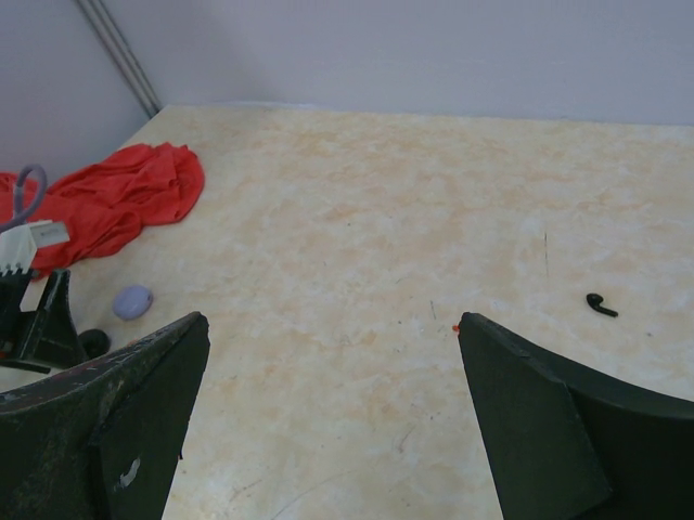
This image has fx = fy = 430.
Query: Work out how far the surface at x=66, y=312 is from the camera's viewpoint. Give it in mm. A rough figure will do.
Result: Close to 456 millimeters.
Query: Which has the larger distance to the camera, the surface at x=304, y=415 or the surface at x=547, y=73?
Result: Looks like the surface at x=547, y=73.
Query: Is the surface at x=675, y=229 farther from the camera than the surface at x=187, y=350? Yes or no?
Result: yes
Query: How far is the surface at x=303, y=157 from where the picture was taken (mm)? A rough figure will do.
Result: It's about 705 millimeters away.
